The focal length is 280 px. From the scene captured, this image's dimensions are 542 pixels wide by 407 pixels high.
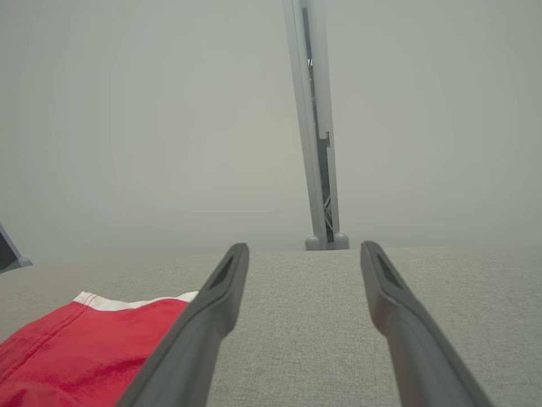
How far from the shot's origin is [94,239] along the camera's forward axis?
2.919 feet

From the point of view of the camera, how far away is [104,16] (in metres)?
0.644

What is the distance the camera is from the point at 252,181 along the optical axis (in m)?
0.716

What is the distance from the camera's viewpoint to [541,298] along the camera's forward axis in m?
0.258

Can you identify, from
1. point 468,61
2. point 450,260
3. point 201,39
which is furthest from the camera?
point 201,39

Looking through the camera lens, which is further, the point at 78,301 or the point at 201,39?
the point at 201,39

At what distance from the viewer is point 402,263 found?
0.368 m

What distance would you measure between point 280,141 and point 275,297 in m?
0.417

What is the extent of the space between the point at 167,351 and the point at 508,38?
2.369 feet

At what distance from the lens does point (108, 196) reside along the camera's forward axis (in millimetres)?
820

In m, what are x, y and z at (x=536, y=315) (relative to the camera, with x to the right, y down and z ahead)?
(0.266, 0.112, 0.240)

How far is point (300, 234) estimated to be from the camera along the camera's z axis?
0.748m

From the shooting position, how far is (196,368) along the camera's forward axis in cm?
6.2

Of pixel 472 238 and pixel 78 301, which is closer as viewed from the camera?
pixel 78 301

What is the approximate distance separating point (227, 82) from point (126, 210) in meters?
0.458

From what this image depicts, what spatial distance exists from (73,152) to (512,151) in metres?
1.063

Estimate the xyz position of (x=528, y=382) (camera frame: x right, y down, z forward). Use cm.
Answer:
(20.2, 14.1, 18.2)

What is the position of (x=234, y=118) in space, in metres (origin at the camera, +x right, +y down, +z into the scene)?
(-0.083, -0.194, 0.668)

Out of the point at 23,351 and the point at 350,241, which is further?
the point at 350,241

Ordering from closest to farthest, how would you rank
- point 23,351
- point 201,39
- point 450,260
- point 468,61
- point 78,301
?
point 23,351 → point 78,301 → point 450,260 → point 468,61 → point 201,39

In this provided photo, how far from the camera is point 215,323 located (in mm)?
75

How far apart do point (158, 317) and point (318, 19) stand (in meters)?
0.589

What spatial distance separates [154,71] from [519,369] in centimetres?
78.5
